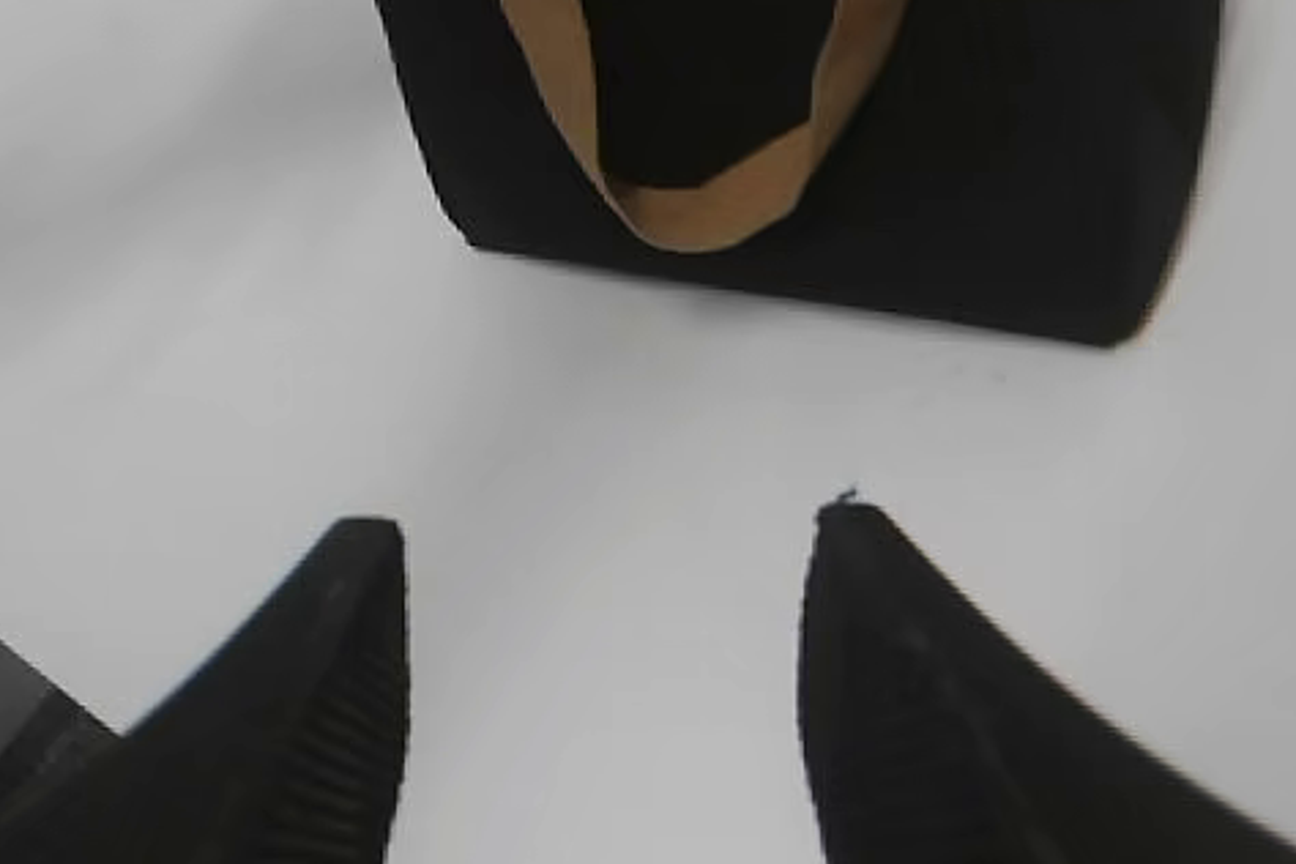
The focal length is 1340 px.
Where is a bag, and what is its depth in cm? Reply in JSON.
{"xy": [840, 20], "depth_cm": 34.8}
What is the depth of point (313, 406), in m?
0.487
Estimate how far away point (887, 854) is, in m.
0.094
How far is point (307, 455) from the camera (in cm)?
47.5
